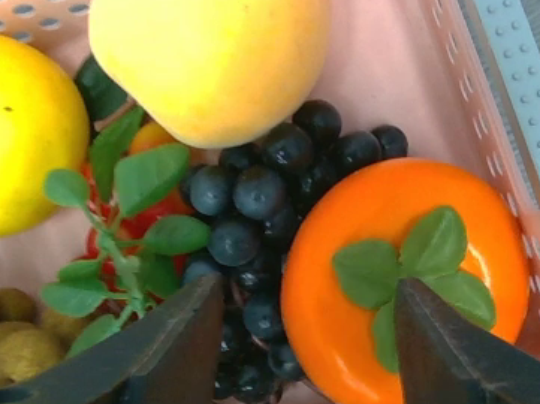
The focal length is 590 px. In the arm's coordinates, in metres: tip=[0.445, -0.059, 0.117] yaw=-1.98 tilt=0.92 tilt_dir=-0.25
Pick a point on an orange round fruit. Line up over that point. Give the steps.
Orange round fruit: pixel (377, 202)
Going straight down, the gripper lands at: (330, 277)
Offset right in the picture ≈ 0.014 m
Offset up in the picture ≈ 0.023 m
Picture right, in the arm's axes = (cos(yaw), sin(yaw)) = (cos(-1.98), sin(-1.98)) = (-0.398, -0.917)
Picture up, in the arm's axes = (-sin(yaw), cos(yaw)) = (0.917, -0.398)
Move = offset right × picture right + offset up × picture up = 0.014 × (-0.398, -0.917) + 0.023 × (0.917, -0.398) = (0.016, -0.022) m
Goal = tip + move = (0.445, -0.059) + (0.016, -0.022) = (0.461, -0.081) m
Distance to move = √(0.016² + (-0.022)²) = 0.027 m
Lined up to begin with (within 0.02 m)? 0.027 ≥ 0.02, so no
